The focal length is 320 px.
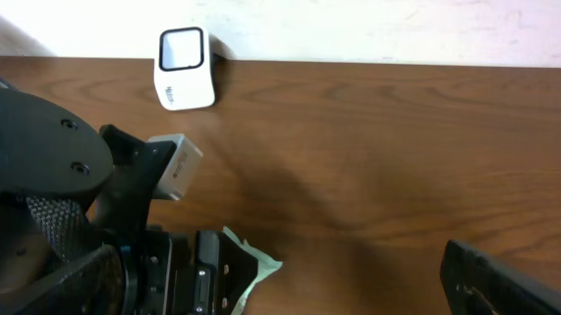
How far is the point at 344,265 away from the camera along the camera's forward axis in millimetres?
349

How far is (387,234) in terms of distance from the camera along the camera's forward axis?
1.212 ft

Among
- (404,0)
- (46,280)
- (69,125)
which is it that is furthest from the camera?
(404,0)

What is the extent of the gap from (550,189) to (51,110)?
0.504 meters

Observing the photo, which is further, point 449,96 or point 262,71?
point 262,71

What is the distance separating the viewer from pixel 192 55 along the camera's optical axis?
0.505 meters

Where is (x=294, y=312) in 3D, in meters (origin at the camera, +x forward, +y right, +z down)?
(0.321, 0.014, 0.156)

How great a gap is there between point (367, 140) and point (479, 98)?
0.204 meters

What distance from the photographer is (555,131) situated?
451mm

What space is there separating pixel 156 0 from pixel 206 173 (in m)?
0.324

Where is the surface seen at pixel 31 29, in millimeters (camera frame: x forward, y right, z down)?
(616, -493, -254)

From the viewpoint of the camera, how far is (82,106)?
1.802ft

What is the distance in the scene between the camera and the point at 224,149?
46.6 centimetres

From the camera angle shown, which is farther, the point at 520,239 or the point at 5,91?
the point at 520,239

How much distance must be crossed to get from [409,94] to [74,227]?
0.506 metres

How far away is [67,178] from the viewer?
112 mm

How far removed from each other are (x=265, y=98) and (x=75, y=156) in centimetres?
42.7

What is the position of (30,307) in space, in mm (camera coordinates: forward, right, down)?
(62, -49, 30)

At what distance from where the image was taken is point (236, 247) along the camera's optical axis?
0.221 metres

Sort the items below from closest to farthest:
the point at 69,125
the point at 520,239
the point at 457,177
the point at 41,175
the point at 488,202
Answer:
the point at 41,175 < the point at 69,125 < the point at 520,239 < the point at 488,202 < the point at 457,177

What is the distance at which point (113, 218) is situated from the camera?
0.571 ft
